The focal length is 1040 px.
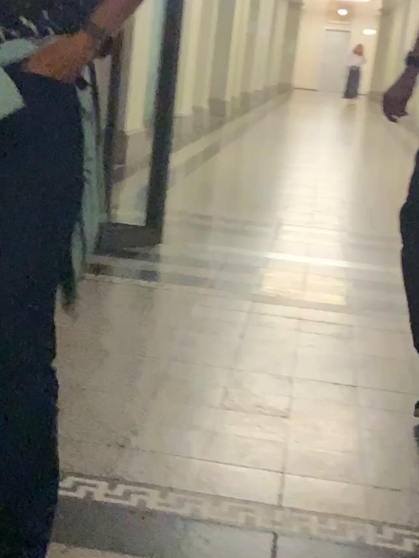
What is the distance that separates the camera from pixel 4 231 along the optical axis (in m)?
1.72

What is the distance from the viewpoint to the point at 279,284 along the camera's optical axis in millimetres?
4564

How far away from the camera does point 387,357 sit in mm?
3623

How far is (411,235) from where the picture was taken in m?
2.92

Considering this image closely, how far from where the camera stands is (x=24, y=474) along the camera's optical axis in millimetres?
1716

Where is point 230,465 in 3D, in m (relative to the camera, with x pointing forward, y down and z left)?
(2.54, 0.46, -0.05)

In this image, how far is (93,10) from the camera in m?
1.74

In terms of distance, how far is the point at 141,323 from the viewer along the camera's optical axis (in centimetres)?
373

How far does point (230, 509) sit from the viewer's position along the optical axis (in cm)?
230

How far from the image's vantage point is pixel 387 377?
3396 millimetres

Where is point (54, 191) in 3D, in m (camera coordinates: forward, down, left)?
(1.69, -0.14, 0.25)
